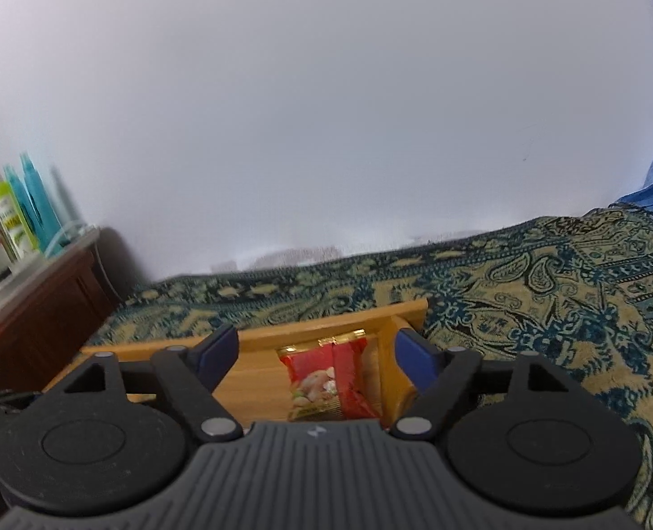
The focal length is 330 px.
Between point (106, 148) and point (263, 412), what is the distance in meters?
0.497

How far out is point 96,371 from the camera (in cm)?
7.4

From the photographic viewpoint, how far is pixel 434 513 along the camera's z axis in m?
0.037

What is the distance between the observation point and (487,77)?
33.0cm

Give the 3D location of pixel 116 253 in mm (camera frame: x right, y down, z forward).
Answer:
(-410, -19, 562)

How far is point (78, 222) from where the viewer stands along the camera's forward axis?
528 millimetres

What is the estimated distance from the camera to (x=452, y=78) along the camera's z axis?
13.39 inches

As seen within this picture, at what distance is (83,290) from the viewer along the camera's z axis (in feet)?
1.480

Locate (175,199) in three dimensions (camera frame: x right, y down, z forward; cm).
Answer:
(-23.8, -10.1, 48.3)

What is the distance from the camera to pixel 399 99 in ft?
1.200

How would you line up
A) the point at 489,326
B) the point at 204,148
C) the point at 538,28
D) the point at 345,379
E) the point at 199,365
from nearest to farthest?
the point at 199,365 → the point at 345,379 → the point at 489,326 → the point at 538,28 → the point at 204,148

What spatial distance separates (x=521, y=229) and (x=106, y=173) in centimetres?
64.5

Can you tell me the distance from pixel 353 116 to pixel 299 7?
0.158 metres

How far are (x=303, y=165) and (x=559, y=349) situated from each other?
14.29 inches

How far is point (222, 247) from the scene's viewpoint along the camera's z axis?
1.682 ft

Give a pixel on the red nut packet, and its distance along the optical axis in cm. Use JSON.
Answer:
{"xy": [326, 374], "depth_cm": 18.7}

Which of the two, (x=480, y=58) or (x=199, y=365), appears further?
(x=480, y=58)

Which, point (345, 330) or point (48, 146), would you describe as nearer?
point (345, 330)
